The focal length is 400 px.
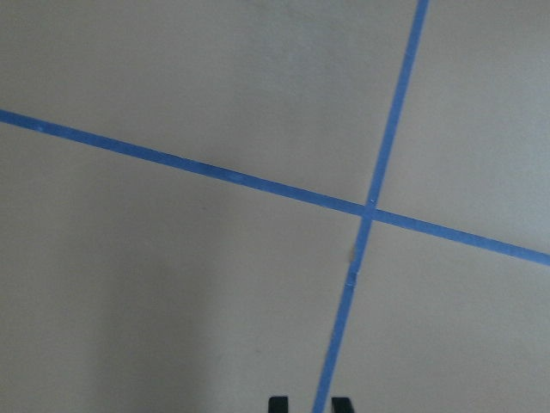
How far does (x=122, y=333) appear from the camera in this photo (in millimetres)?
331

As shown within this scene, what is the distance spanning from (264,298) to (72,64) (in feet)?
0.842

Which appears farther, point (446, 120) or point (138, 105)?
point (446, 120)

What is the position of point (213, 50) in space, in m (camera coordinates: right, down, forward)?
(-0.054, -0.134, 0.345)

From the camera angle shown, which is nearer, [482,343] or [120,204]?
[120,204]

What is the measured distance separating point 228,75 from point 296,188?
11.5 centimetres

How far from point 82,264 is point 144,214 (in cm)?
6.5

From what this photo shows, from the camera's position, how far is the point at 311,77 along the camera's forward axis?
0.351 m

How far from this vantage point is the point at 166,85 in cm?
34.0

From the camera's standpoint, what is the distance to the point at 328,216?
34.8 cm

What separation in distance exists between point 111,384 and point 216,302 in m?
0.109

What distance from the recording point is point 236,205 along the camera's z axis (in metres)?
0.342

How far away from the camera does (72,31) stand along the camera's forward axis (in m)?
0.336

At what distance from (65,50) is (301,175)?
225 millimetres

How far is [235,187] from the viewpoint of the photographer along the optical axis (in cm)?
34.2

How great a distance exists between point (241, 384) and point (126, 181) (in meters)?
0.197

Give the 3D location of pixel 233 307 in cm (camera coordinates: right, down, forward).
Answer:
(-3.6, 8.7, 33.9)

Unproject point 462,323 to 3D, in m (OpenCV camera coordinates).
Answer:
(0.167, 0.106, 0.355)

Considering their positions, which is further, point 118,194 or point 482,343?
point 482,343

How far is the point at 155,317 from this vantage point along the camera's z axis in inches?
13.12

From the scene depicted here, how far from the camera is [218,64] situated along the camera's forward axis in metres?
0.344
